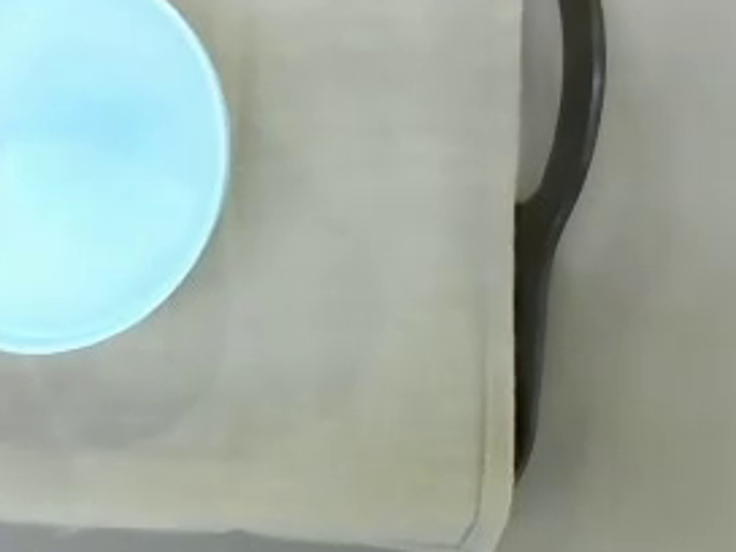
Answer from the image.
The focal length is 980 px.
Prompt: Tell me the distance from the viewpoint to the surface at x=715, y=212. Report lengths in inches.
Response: It's roughly 12.2 in from the lens.

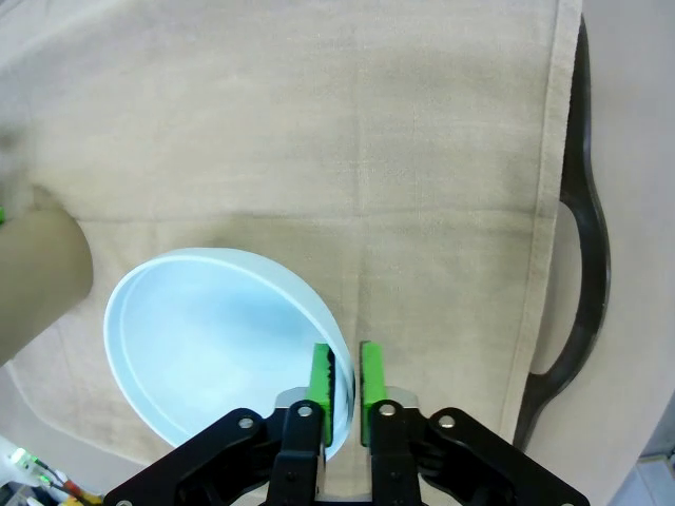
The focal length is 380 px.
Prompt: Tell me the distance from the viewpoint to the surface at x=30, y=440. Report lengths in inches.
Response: It's roughly 13.1 in from the lens.

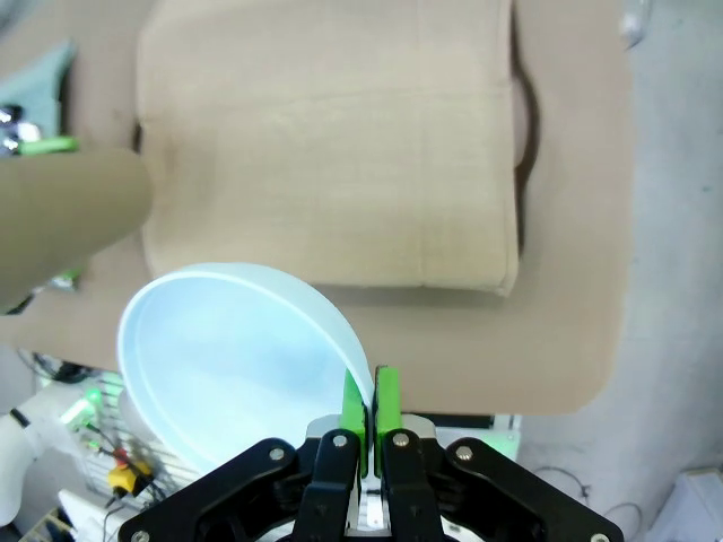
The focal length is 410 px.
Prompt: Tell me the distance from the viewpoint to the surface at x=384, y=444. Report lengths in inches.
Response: It's roughly 4.1 in from the lens.

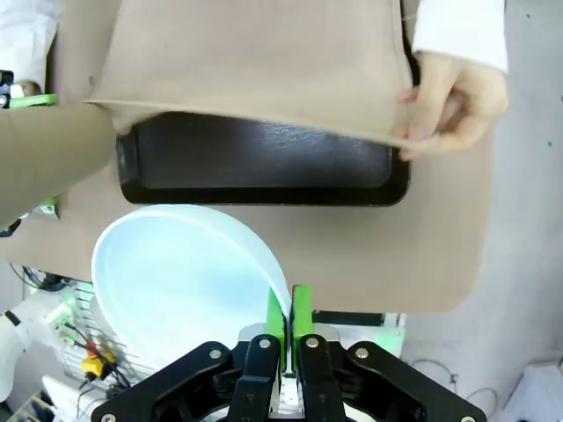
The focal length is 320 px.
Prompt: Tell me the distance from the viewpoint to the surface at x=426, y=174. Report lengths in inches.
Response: It's roughly 14.7 in from the lens.

